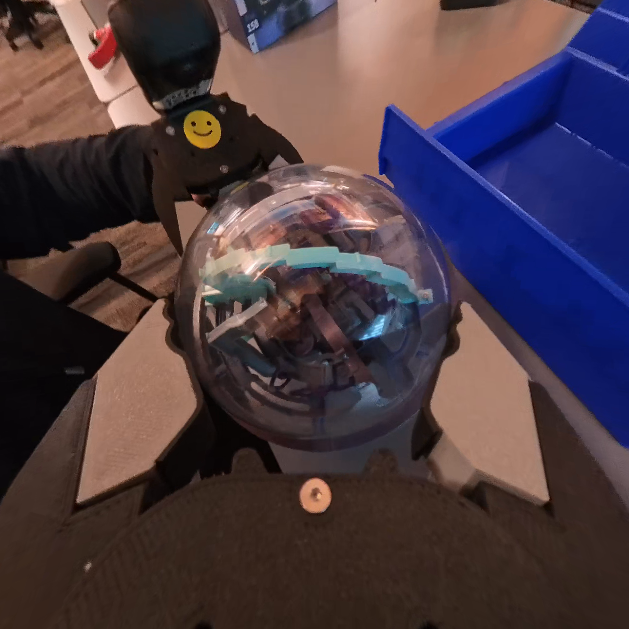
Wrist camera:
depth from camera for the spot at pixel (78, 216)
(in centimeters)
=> 32.6 cm
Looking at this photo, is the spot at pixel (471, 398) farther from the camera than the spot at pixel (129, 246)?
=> nope
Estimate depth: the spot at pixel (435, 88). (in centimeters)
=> 32.9 cm
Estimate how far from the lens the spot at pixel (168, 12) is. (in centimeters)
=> 11.3 cm
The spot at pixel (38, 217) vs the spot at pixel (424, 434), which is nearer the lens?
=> the spot at pixel (424, 434)
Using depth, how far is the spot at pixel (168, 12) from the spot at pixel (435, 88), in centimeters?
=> 34.1 cm
